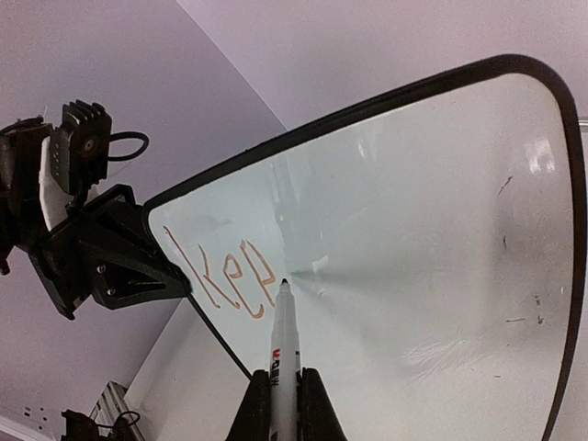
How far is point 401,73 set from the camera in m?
0.49

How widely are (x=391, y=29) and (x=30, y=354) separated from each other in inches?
34.83

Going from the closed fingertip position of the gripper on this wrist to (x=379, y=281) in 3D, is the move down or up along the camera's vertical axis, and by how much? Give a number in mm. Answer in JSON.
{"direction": "up", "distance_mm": 26}

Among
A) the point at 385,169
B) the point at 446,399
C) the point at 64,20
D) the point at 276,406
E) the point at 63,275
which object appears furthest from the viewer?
the point at 64,20

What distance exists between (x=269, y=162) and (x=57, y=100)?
0.59 meters

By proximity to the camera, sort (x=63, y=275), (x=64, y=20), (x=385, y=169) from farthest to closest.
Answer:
1. (x=64, y=20)
2. (x=63, y=275)
3. (x=385, y=169)

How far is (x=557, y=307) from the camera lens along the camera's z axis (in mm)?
91

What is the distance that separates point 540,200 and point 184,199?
0.15 m

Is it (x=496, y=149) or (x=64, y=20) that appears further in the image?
(x=64, y=20)

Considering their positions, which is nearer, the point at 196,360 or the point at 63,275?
the point at 63,275

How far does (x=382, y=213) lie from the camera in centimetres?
11.0

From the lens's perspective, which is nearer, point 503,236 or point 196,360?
point 503,236

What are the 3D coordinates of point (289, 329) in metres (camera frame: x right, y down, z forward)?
(0.001, 0.037, 0.105)

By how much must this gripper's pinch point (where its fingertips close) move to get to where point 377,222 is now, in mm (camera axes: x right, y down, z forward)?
(31, -51, 19)

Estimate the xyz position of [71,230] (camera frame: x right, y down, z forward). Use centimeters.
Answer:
(-14.5, 0.6, 17.8)

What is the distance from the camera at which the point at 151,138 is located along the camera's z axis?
60.2cm

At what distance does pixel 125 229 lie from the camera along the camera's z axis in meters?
0.20

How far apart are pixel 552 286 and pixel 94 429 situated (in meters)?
0.59

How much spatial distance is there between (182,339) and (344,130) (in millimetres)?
568

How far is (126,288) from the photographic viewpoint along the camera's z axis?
205mm

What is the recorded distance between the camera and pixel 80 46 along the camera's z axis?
1.545 ft

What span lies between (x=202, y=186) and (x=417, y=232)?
94mm

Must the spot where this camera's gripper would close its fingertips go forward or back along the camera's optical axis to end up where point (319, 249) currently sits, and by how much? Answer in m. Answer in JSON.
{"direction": "forward", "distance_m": 0.038}

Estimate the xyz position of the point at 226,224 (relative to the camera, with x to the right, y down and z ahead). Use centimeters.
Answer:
(-2.9, 0.1, 14.8)

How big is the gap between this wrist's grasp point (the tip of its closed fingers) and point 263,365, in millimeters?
121

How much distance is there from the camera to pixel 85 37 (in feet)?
1.56

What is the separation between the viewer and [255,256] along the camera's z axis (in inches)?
5.96
